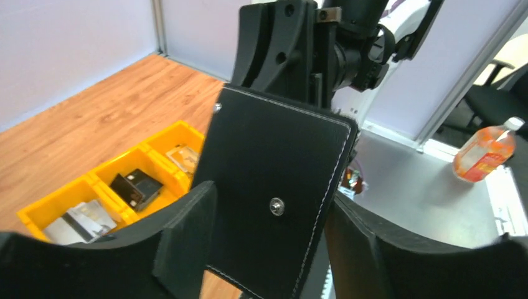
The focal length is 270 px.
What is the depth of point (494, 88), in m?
2.16
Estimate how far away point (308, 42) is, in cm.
18.5
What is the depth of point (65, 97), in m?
0.78
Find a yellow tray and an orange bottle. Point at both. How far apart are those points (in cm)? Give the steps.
Yellow tray: pixel (163, 142), depth ≈ 65.2 cm
Orange bottle: pixel (482, 156), depth ≈ 72.0 cm
Difference across the image ≈ 83.7 cm
Depth difference = 72.0 − 65.2 = 6.8 cm
Straight-line distance = √(difference across the image² + depth difference²) = √(83.7² + 6.8²) = 84.0 cm
